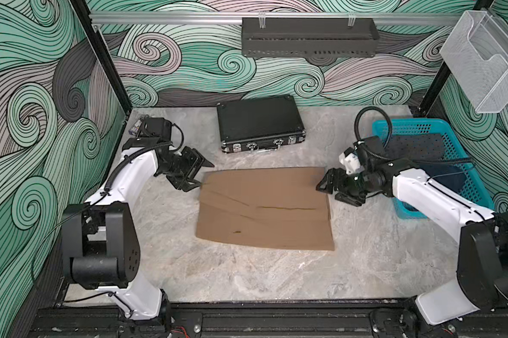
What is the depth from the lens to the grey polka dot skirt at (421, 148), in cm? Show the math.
Actual span ≈ 14.9 cm
Edges: (398, 148), (444, 148)
Span in the image = 444 - 398 = 46 px
Focal length ≈ 310 px
Distance from the camera = focal length * actual span / span in the image = 310 * 14.9 / 46 = 100.4 cm
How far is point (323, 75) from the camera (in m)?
1.17
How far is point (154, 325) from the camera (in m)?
0.65
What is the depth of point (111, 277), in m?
0.46
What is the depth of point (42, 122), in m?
0.81
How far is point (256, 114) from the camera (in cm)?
116.9
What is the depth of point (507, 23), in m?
0.86
